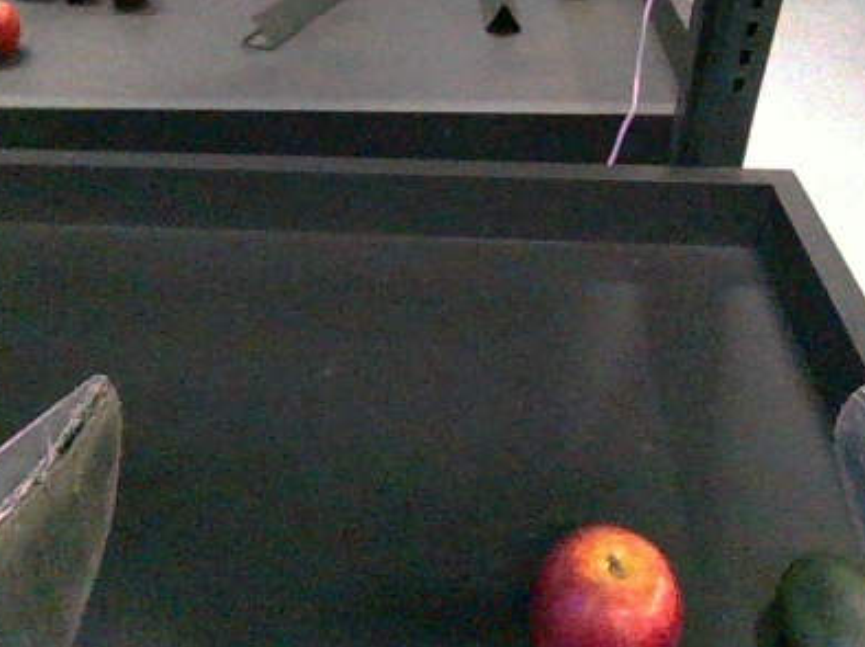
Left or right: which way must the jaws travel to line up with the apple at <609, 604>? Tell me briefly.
The answer is right.
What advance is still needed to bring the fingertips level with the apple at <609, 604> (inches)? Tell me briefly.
8.4 in.
